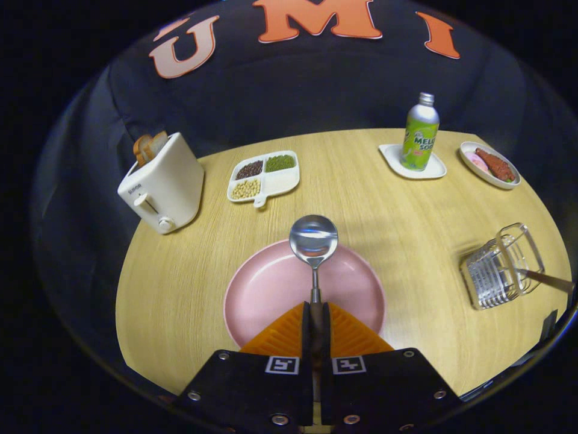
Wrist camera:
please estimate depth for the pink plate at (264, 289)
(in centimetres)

It's about 25.8cm away.

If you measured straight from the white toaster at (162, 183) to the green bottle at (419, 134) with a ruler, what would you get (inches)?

Close to 19.1in.

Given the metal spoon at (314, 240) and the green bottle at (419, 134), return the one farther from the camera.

The green bottle is further.

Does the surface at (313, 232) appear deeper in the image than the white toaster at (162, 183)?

no

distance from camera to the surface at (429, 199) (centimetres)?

About 29.8cm.

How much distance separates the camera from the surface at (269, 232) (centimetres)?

I'd say 33.8cm.

